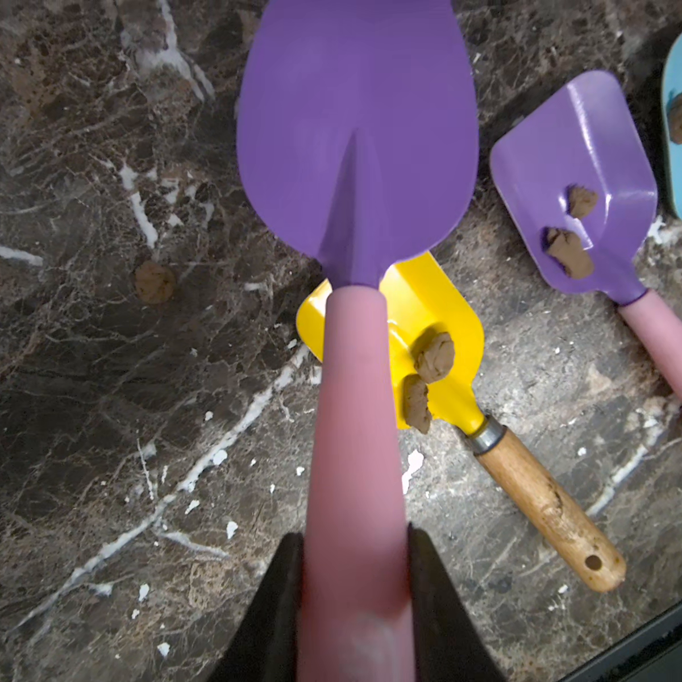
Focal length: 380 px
1. Which has the larger depth value, the purple pointed hand trowel seen at 358,103 or the purple round trowel seen at 574,145?
The purple round trowel
2. how far between the wooden handle seen at 510,462 and the purple round trowel seen at 574,145
Give it in inches. No need to be exact.
6 inches
3. Let me know whether the wooden handle seen at 510,462 exceeds 2 inches in width.
No
